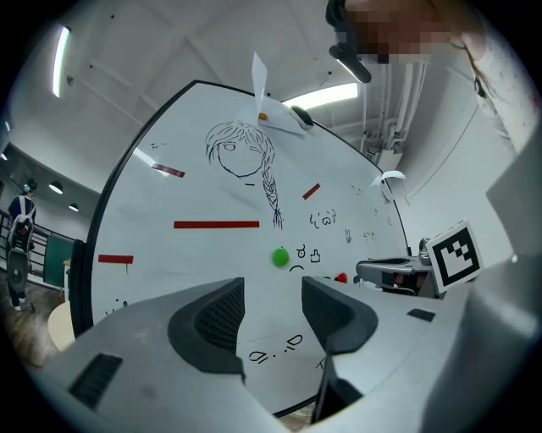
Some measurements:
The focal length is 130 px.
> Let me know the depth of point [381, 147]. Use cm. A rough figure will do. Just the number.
193
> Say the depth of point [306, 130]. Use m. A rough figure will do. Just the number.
0.42
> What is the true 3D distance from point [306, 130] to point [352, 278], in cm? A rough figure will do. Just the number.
50
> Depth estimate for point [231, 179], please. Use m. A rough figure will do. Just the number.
0.22
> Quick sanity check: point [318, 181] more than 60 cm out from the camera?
No
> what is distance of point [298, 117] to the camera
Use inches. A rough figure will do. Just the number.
16
